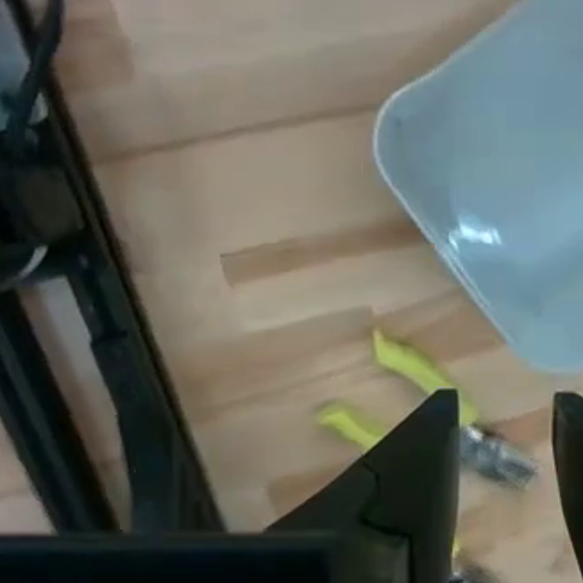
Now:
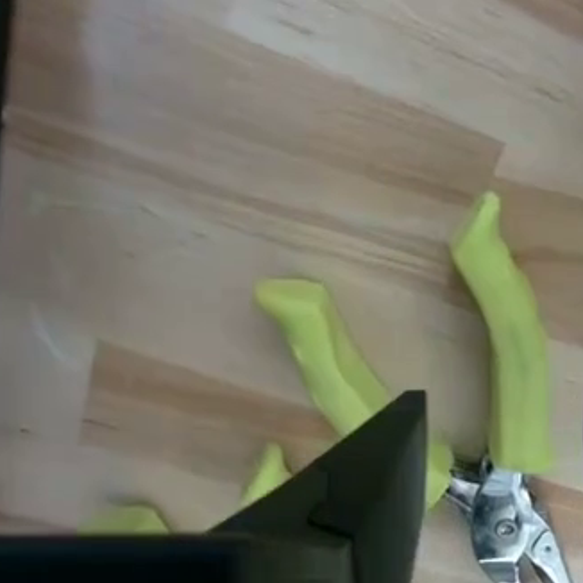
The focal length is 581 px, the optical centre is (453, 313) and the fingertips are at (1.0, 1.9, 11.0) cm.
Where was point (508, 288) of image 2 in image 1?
[407, 358]
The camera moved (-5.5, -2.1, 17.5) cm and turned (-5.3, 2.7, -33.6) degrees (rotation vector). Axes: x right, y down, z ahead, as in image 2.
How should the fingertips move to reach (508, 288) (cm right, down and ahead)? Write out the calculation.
Match in image 1: (407, 358)
Lens distortion: small
Corrected for the turn = (407, 358) rotated by (5.3, -2.7, 33.6) degrees = (379, 266)
Shift in x = 379 − 508 = -129 px
Pixels from centre = 379 − 453 = -74 px
Depth = (focal length × move right − pixels from centre × move ahead) / shift = (581 × (-5.5) − (-74) × 17.5) / (-129) = (-3195.5 − (-1295)) / (-129) = -1900.5 / (-129) = 14.7 cm
Right of the camera = (x − centre x) × depth / focal length = (508 − 453) × 14.7 / 581 = 1.4 cm
Down from the camera = (y − centre y) × depth / focal length = (288 − 313) × 14.7 / 581 = -0.6 cm
Offset = (right, down, depth) − fingertips = (1.4, -0.6, 14.7) − (1.0, 1.9, 11.0) = (0.4, -2.5, 3.7) cm
Between the fingers? no
